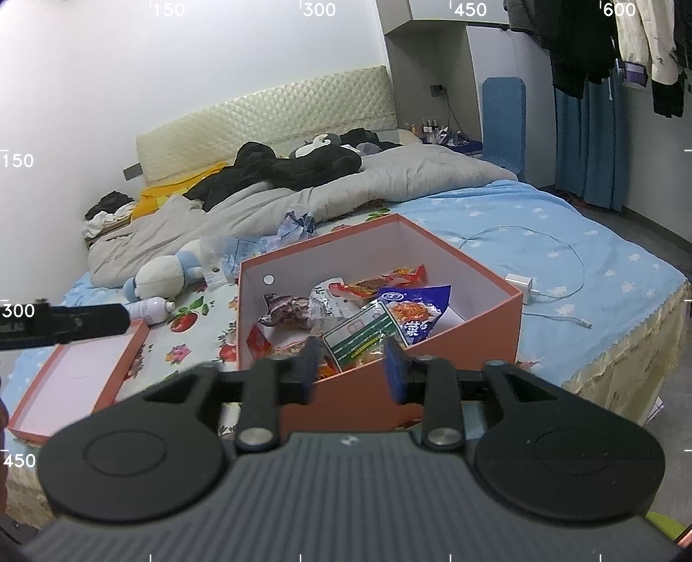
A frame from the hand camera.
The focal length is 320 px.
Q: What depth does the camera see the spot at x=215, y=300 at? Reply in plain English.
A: The spot at x=215, y=300 sits 67.9 centimeters from the camera.
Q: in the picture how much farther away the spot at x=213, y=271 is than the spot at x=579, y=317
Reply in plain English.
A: The range offset of the spot at x=213, y=271 beyond the spot at x=579, y=317 is 34.3 centimeters.
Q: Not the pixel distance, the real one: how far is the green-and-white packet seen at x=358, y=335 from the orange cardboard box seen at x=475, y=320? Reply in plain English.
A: Between the green-and-white packet seen at x=358, y=335 and the orange cardboard box seen at x=475, y=320, the distance is 18.0 centimeters.
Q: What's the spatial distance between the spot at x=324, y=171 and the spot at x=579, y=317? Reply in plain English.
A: Taking depth into account, the spot at x=324, y=171 and the spot at x=579, y=317 are 86.9 centimeters apart.
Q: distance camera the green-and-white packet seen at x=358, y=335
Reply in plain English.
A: From where the picture was taken, the green-and-white packet seen at x=358, y=335 is about 42.9 centimeters away.
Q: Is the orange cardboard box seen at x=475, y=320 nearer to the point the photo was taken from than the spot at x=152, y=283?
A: Yep.
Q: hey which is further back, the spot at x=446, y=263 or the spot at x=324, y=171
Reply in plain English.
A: Seen from the camera, of the spot at x=446, y=263 and the spot at x=324, y=171 the further one is the spot at x=324, y=171.
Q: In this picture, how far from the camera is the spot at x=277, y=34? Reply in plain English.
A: The spot at x=277, y=34 has a depth from the camera of 172.3 centimeters.
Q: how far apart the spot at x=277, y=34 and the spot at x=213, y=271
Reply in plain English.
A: The straight-line distance between the spot at x=277, y=34 and the spot at x=213, y=271 is 188.0 centimeters.
